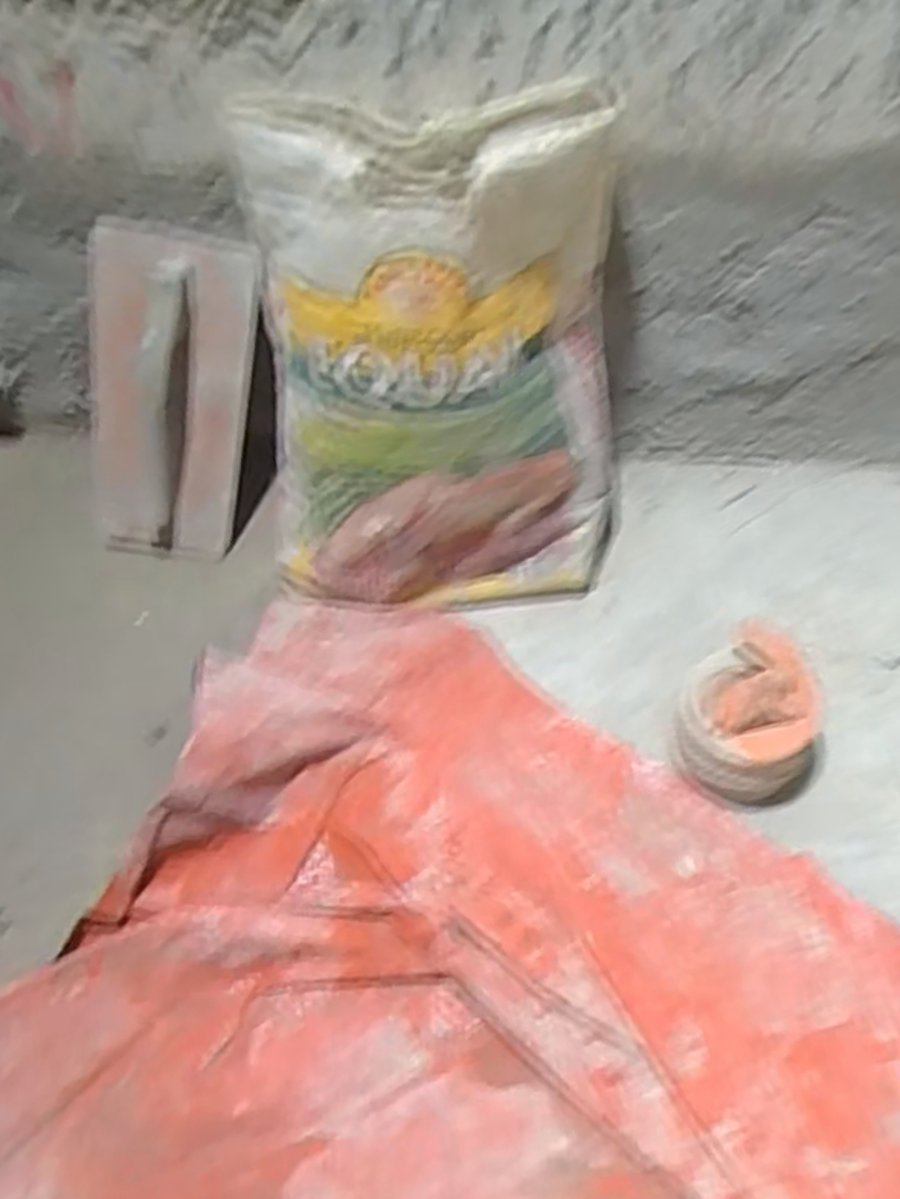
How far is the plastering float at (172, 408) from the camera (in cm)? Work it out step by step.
Edges: (172, 227), (172, 552)
Real span ≈ 31.9 cm
Apparent span = 552 - 227 = 325 px
Focal length ≈ 970 px
Depth = focal length × real span / apparent span = 970 × 31.9 / 325 = 95.2 cm
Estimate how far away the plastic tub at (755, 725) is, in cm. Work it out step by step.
Edges: (749, 623), (748, 806)
Real span ≈ 15.9 cm
Apparent span = √((749 - 748)² + (806 - 623)²) = 183 px
Depth = focal length × real span / apparent span = 970 × 15.9 / 183 = 84.3 cm
